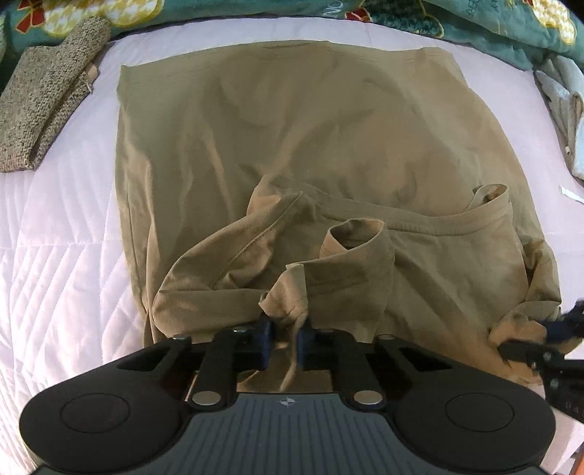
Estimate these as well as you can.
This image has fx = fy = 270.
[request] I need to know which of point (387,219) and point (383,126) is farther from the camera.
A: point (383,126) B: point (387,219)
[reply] A: point (383,126)
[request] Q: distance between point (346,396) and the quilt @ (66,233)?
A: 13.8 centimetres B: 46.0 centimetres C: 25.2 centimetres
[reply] C: 25.2 centimetres
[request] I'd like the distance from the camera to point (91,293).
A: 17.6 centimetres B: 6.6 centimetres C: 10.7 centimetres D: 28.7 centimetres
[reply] A: 17.6 centimetres
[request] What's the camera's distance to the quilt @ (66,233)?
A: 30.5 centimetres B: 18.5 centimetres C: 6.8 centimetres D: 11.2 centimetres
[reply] B: 18.5 centimetres
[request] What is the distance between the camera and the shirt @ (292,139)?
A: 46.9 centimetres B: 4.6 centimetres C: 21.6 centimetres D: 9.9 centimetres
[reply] C: 21.6 centimetres
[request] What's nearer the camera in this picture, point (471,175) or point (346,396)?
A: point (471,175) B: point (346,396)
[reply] B: point (346,396)
